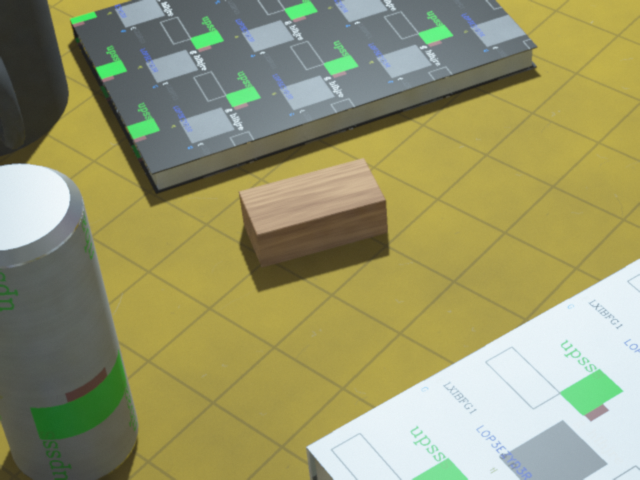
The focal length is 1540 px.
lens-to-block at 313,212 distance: 27.5 inches
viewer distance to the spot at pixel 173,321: 27.0 inches
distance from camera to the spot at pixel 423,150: 29.7 inches
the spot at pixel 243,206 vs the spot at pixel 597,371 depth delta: 3.9 inches
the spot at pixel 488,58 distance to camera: 30.7 inches
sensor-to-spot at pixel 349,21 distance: 32.0 inches
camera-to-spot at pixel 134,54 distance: 31.7 inches
